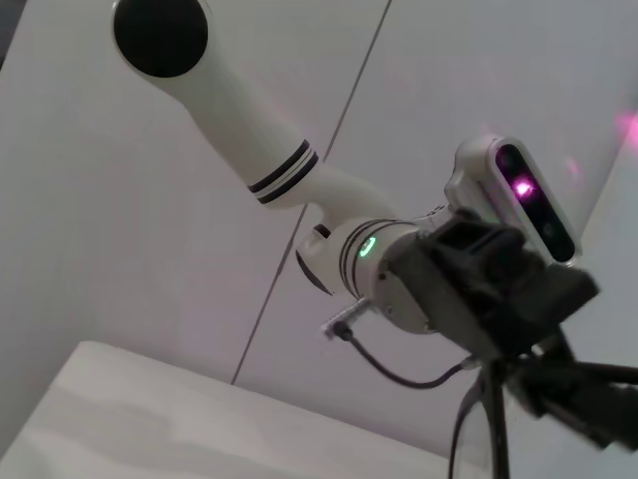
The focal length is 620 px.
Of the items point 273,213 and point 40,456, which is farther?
point 273,213

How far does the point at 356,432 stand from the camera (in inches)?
27.91

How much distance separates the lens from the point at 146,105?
0.651 metres

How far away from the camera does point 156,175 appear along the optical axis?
2.177 ft

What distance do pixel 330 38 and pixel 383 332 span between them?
0.336 metres

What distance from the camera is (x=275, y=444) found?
0.596m

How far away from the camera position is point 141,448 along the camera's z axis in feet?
1.625

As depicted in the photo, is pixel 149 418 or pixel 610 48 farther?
pixel 610 48

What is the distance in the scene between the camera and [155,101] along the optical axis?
65.2cm

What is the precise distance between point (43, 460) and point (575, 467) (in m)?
0.521

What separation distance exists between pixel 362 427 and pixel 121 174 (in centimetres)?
39.9

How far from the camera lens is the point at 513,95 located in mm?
710

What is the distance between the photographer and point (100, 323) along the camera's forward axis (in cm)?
67.8

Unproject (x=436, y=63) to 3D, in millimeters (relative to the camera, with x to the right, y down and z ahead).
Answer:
(129, -193, 689)

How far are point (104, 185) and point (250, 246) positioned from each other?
0.539 ft

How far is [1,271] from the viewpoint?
0.654 metres

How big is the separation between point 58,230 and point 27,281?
0.207ft

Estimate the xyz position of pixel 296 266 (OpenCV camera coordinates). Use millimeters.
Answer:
(-25, 30, 700)

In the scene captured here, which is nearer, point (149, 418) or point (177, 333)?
point (149, 418)

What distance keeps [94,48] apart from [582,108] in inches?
21.16

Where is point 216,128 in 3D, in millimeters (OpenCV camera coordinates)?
(-66, -71, 405)
